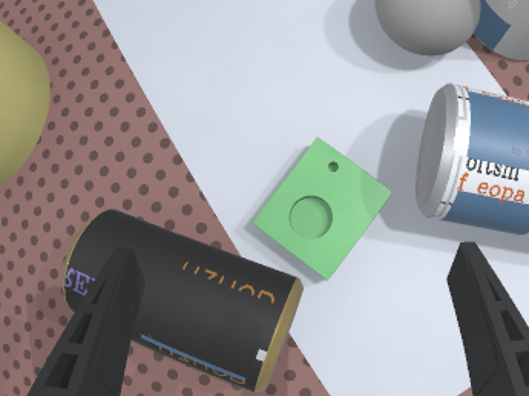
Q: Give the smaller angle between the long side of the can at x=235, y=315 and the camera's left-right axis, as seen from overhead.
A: 20 degrees
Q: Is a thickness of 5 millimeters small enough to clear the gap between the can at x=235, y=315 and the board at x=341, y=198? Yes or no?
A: Yes
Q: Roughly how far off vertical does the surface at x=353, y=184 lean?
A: 90 degrees
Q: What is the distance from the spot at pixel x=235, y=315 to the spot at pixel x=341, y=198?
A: 92 millimeters
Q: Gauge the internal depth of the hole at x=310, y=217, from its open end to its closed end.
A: 8 millimeters
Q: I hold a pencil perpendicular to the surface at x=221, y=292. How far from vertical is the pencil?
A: 28 degrees
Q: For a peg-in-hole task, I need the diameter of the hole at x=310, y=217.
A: 25 millimeters
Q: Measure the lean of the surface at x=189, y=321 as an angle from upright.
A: 85 degrees
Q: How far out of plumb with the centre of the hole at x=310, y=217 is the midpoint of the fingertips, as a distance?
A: 26 millimeters
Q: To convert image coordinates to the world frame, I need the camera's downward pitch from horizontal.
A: 79 degrees
